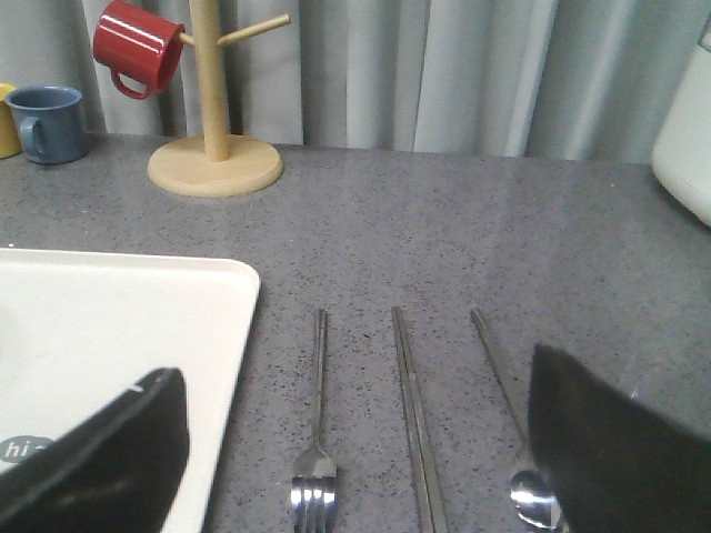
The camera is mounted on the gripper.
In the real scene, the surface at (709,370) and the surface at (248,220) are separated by 40.8 cm, point to point.
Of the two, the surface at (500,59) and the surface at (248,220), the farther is the surface at (500,59).
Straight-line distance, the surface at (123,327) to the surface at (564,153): 57.6 cm.
